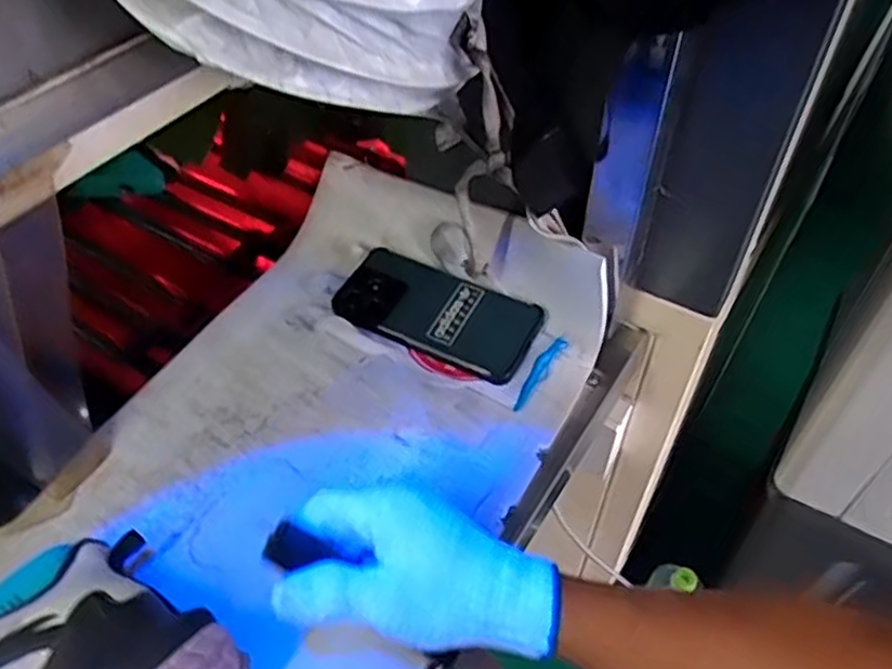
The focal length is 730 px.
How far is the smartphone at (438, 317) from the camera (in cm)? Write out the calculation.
Edges: (348, 276), (528, 351)
Physical size across the line of sight ≈ 16.1 cm
Size in pixels = √((528 − 348)² + (351 − 276)²) = 195 px
Depth = focal length × physical size ÷ size in pixels = 730 × 16.1 ÷ 195 = 60.3 cm
